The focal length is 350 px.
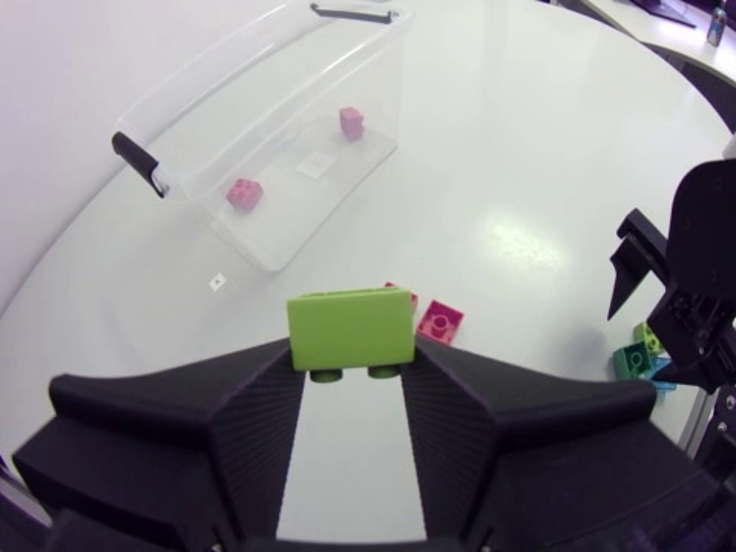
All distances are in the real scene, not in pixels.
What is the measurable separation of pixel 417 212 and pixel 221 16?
1.757ft

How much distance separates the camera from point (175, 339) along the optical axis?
0.34 m

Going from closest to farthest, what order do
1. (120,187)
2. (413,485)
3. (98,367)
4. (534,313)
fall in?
(413,485) < (534,313) < (98,367) < (120,187)

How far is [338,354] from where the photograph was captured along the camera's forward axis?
8.8cm

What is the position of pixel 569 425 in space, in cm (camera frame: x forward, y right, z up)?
(3.8, 2.7, -2.1)

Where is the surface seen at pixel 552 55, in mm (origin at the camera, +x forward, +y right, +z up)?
(490, 357, 404)

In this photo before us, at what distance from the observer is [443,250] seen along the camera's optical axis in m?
0.34

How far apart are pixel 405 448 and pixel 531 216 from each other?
26.6 cm

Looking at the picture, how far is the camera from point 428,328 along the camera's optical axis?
11.59 inches

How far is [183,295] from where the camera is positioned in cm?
36.0

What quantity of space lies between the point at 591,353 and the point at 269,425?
31.3cm

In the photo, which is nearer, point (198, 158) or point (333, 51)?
point (198, 158)

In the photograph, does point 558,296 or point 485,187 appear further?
point 485,187

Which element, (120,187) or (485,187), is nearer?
(485,187)

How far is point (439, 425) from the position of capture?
0.07 meters

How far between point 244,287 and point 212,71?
24.3 cm

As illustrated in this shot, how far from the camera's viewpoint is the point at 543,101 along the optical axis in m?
0.43

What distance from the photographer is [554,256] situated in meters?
0.32

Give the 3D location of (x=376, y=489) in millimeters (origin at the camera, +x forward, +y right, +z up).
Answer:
(252, 9, -180)

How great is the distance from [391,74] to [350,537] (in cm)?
42.6

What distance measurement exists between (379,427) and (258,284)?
0.624 feet

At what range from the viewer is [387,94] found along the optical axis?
1.045 ft

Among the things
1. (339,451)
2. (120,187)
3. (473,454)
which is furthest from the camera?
(120,187)
